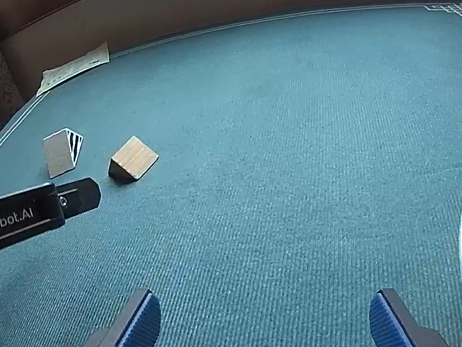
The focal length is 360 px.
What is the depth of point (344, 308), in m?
0.157
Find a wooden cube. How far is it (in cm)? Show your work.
Pixel: (130, 162)
Edges: (115, 179), (146, 145)
Size in pixels = sqrt((146 - 115)^2 + (179 - 145)^2) = 46 px
Real size: about 3.7 cm
Distance = focal length * real size / size in pixels = 360 * 3.7 / 46 = 29.0 cm
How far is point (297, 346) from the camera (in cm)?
14.8
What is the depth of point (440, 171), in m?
0.209
